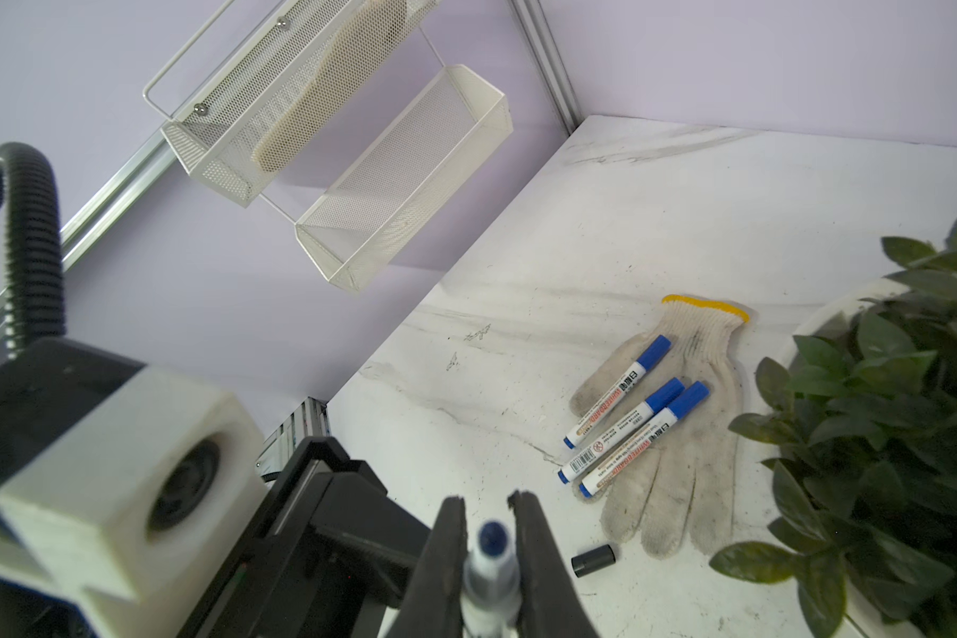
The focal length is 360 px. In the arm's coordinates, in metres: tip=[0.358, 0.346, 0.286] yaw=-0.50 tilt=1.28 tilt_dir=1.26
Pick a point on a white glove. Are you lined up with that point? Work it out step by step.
White glove: at (685, 497)
Spot straight below the gripper: (675, 609)
Offset right in the image ≈ 0.031 m
Offset up in the image ≈ 0.064 m
Image right, in the arm's axes = (cos(yaw), sin(yaw)) = (cos(-0.50), sin(-0.50)) = (0.878, -0.479)
Image up, in the arm's axes = (-sin(yaw), cos(yaw)) = (0.479, 0.878)
Move = offset right × image right + offset up × image up = 0.031 × (0.878, -0.479) + 0.064 × (0.479, 0.878) = (0.058, 0.041) m
Target = tip + move = (0.358, 0.346) + (0.058, 0.041) = (0.416, 0.387) m
Distance to move = √(0.058² + 0.041²) = 0.071 m
Lined up (within 0.02 m)? 0.071 ≥ 0.02, so no
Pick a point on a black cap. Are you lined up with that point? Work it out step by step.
Black cap: at (593, 560)
Spot straight below the gripper: (675, 609)
Offset right in the image ≈ -0.051 m
Offset up in the image ≈ 0.033 m
Image right, in the arm's axes = (cos(yaw), sin(yaw)) = (cos(-0.50), sin(-0.50)) = (0.878, -0.479)
Image up, in the arm's axes = (-sin(yaw), cos(yaw)) = (0.479, 0.878)
Move = offset right × image right + offset up × image up = -0.051 × (0.878, -0.479) + 0.033 × (0.479, 0.878) = (-0.029, 0.053) m
Target = tip + move = (0.358, 0.346) + (-0.029, 0.053) = (0.329, 0.399) m
Distance to move = √((-0.029)² + 0.053²) = 0.060 m
Lined up (within 0.02 m)? 0.060 ≥ 0.02, so no
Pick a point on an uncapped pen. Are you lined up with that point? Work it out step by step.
Uncapped pen: at (490, 574)
Spot straight below the gripper: (675, 609)
Offset right in the image ≈ 0.014 m (measured parallel to the ground, though from here the point appears left of the landing spot)
Offset up in the image ≈ -0.016 m (measured parallel to the ground, though from here the point appears above the landing spot)
Image right, in the arm's axes = (cos(yaw), sin(yaw)) = (cos(-0.50), sin(-0.50)) = (0.878, -0.479)
Image up, in the arm's axes = (-sin(yaw), cos(yaw)) = (0.479, 0.878)
Move = offset right × image right + offset up × image up = 0.014 × (0.878, -0.479) + (-0.016) × (0.479, 0.878) = (0.005, -0.021) m
Target = tip + move = (0.358, 0.346) + (0.005, -0.021) = (0.363, 0.325) m
Distance to move = √(0.005² + (-0.021)²) = 0.022 m
Lined up (within 0.02 m)? 0.022 ≥ 0.02, so no
